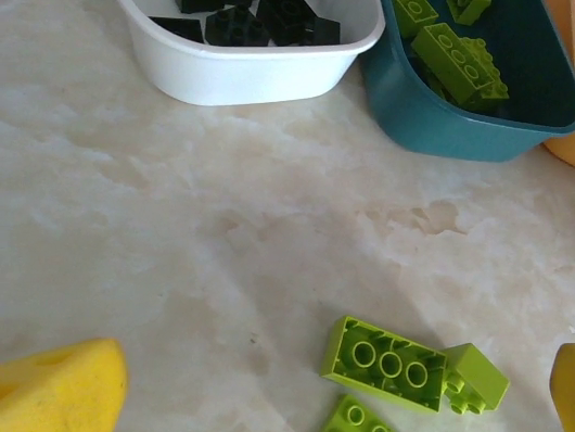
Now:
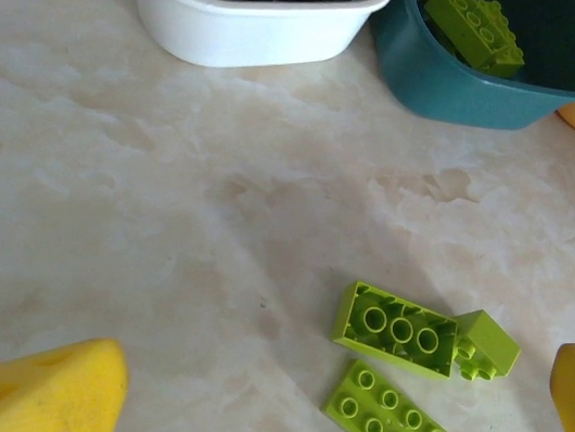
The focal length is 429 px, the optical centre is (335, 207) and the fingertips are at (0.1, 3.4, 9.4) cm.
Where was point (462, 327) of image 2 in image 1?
[451, 360]
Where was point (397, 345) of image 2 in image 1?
[386, 380]
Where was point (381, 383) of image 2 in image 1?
[370, 419]
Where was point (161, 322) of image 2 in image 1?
[150, 360]
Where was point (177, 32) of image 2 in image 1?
[171, 74]
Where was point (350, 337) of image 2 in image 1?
[339, 372]
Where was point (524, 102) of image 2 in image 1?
[508, 137]
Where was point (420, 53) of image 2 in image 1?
[405, 91]
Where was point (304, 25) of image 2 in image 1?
[294, 66]
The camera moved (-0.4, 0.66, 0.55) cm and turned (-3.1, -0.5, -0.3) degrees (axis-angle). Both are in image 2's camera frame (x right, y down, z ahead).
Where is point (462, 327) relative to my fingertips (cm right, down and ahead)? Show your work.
In image 1: (451, 360)
Lens distortion: small
With the camera's turn undone = (451, 360) rotated by (3.1, 0.5, 0.3) degrees = (452, 335)
Shift in x = 452 - 462 = -10 px
Pixels from centre = 452 - 335 = 117 px
Depth = (focal length × move right - pixels from centre × move ahead) / shift = (429 × (-0.4) - 117 × 0.55) / (-10) = (-171.6 - 64.35) / (-10) = -235.95 / (-10) = 23.6 cm
Right of the camera = (x - centre x) × depth / focal length = (462 - 335) × 23.6 / 429 = 7.0 cm
Down from the camera = (y - centre y) × depth / focal length = (327 - 207) × 23.6 / 429 = 6.6 cm
Offset = (right, down, depth) - fingertips = (7.0, 6.6, 23.6) - (0.1, 3.4, 9.4) = (6.9, 3.2, 14.2) cm
Would the fingertips close on that exact spot? no
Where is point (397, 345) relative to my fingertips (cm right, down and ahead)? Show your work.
In image 1: (386, 380)
Lens distortion: small
With the camera's turn undone = (386, 380) rotated by (3.1, 0.5, 0.3) degrees = (388, 354)
Shift in x = 388 - 397 = -9 px, too small to triangulate
Depth by eye ≈ 22.6 cm
Right of the camera = (x - centre x) × depth / focal length = (397 - 335) × 22.6 / 429 = 3.3 cm
Down from the camera = (y - centre y) × depth / focal length = (345 - 207) × 22.6 / 429 = 7.3 cm
Offset = (right, down, depth) - fingertips = (3.3, 7.3, 22.6) - (0.1, 3.4, 9.4) = (3.2, 3.9, 13.2) cm
Would the fingertips close on that exact spot? no
